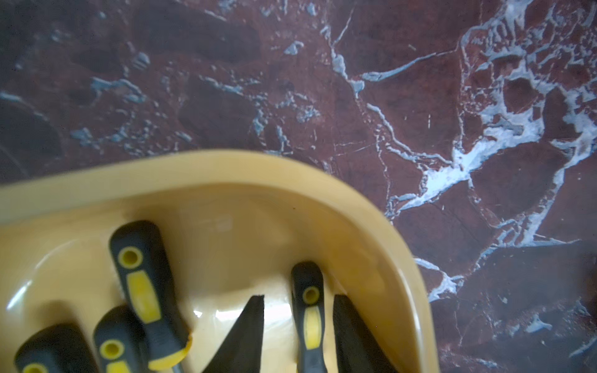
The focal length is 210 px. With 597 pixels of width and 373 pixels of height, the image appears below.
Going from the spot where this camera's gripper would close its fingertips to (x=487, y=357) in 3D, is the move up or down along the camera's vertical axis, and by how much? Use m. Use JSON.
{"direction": "down", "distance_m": 0.066}

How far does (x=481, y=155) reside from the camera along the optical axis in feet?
0.427

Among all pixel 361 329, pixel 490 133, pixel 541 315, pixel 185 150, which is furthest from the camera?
pixel 541 315

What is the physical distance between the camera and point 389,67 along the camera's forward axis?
11.3cm

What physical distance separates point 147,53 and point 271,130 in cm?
6.1

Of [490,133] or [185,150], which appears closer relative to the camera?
[185,150]

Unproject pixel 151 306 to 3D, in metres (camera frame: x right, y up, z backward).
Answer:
(-0.059, -0.046, -0.085)

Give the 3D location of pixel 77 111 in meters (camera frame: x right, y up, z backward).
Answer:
(-0.094, 0.030, -0.089)

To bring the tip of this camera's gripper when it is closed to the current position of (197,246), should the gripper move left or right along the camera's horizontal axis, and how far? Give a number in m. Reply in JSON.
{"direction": "left", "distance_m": 0.048}

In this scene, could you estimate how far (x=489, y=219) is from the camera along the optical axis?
0.137 m

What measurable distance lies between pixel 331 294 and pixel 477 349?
12.9 centimetres

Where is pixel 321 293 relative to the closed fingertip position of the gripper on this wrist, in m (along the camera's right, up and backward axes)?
(0.011, 0.003, -0.004)

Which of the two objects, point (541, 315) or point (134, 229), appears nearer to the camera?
point (134, 229)

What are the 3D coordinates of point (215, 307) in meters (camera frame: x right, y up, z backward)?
(-0.041, -0.057, -0.104)

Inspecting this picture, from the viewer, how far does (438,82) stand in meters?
0.119

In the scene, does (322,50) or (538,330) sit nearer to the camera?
(322,50)

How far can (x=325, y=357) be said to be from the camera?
11.7 cm

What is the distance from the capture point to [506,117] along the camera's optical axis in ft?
0.428

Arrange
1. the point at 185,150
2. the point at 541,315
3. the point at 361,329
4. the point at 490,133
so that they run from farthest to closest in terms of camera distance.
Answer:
the point at 541,315 > the point at 490,133 > the point at 185,150 > the point at 361,329

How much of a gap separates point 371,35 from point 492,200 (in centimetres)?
12.4

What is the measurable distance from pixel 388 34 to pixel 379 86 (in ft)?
0.084

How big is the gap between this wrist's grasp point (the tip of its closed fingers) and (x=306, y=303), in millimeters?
5

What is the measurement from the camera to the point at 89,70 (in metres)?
0.088

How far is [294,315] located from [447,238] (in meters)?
0.105

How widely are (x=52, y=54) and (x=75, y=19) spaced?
17mm

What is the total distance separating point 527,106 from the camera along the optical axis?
5.23 inches

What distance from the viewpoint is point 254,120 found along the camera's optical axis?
0.103m
